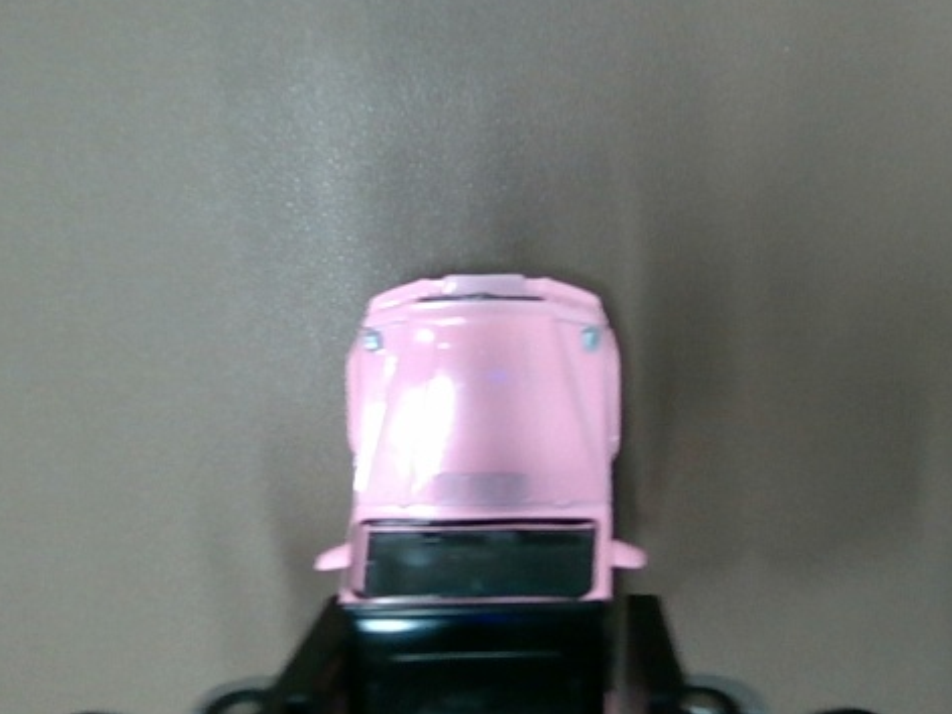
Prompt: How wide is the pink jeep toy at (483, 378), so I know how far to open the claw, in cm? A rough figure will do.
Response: About 5 cm.

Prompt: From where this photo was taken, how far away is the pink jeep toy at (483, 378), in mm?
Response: About 140 mm.

